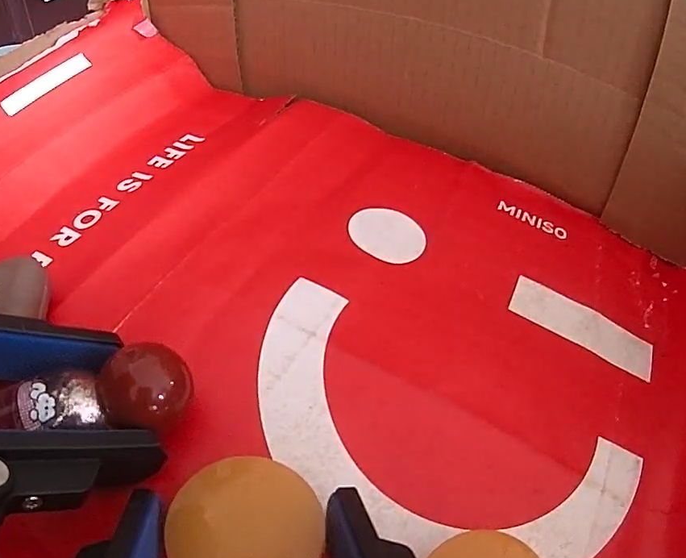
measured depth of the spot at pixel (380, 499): 12 cm.
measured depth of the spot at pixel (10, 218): 19 cm.
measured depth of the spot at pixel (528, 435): 14 cm.
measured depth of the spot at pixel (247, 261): 18 cm.
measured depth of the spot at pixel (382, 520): 12 cm.
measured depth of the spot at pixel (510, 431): 14 cm.
